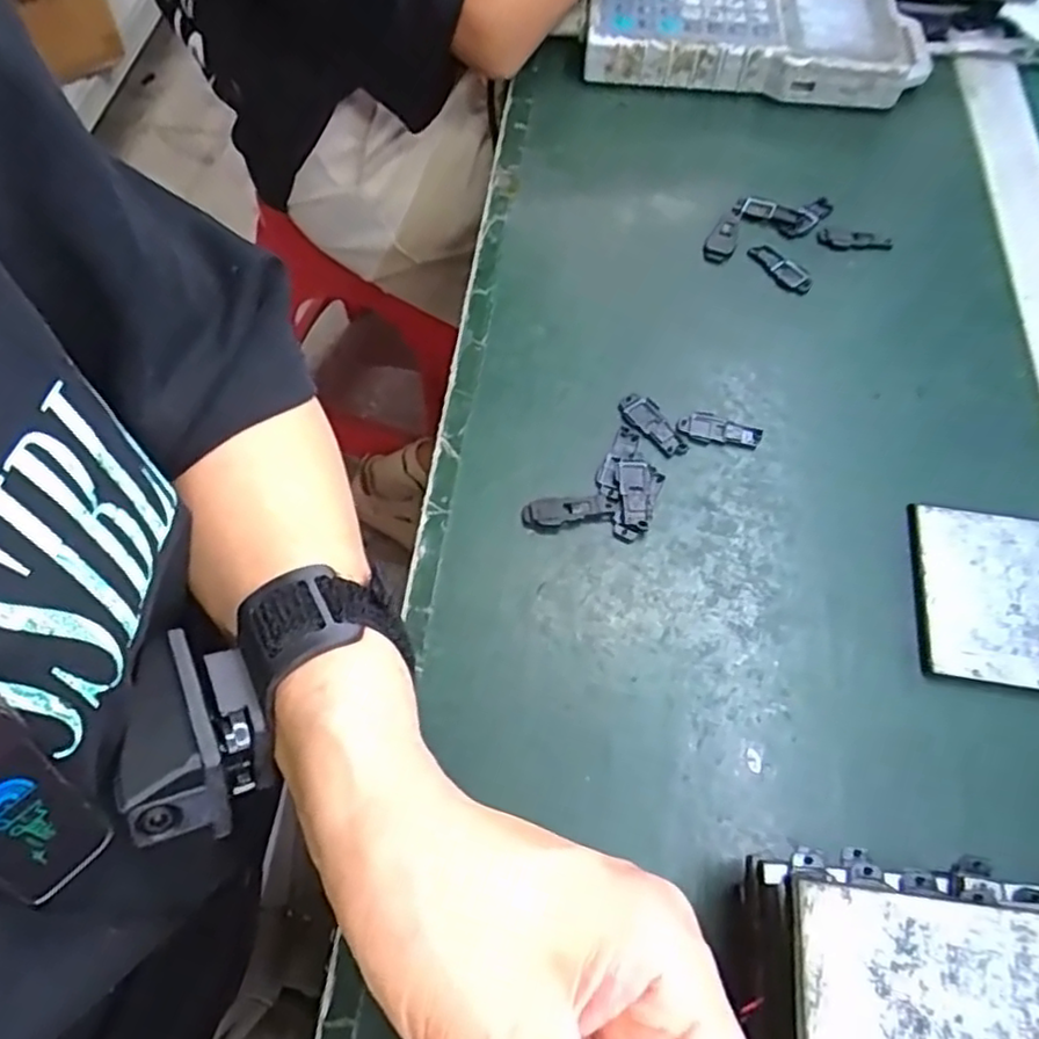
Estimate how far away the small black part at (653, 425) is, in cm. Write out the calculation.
Edges: (622, 399), (686, 451)
Physical size ≈ 4.0 cm
Size in pixels = √((686 − 622)² + (451 − 399)²) = 82 px
Focal length ≈ 750 px
Depth = focal length × physical size / size in pixels = 750 × 4.0 / 82 = 36.6 cm
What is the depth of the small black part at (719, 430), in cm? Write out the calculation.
Edges: (678, 422), (760, 442)
Physical size ≈ 4.1 cm
Size in pixels = √((760 − 678)² + (442 − 422)²) = 84 px
Depth = focal length × physical size / size in pixels = 750 × 4.1 / 84 = 36.6 cm
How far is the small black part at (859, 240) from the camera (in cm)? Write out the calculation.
Edges: (816, 237), (893, 245)
Physical size ≈ 4.4 cm
Size in pixels = √((893 − 816)² + (245 − 237)²) = 77 px
Depth = focal length × physical size / size in pixels = 750 × 4.4 / 77 = 42.9 cm
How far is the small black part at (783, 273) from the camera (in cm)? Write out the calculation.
Edges: (748, 249), (810, 289)
Physical size ≈ 4.2 cm
Size in pixels = √((810 − 748)² + (289 − 249)²) = 74 px
Depth = focal length × physical size / size in pixels = 750 × 4.2 / 74 = 42.6 cm
